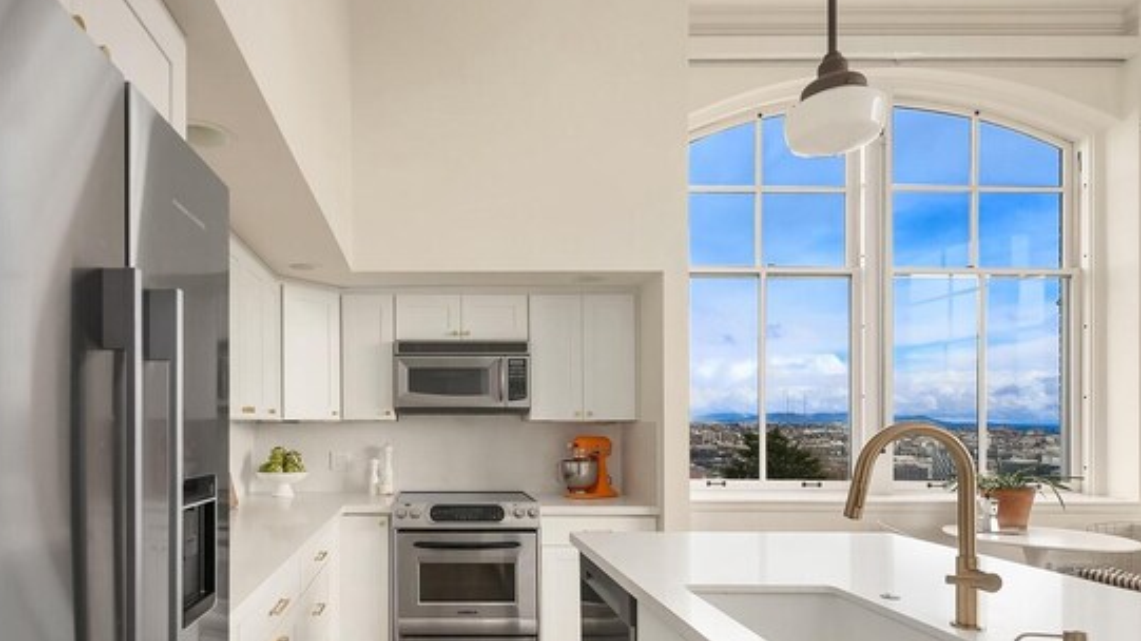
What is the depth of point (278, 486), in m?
4.125
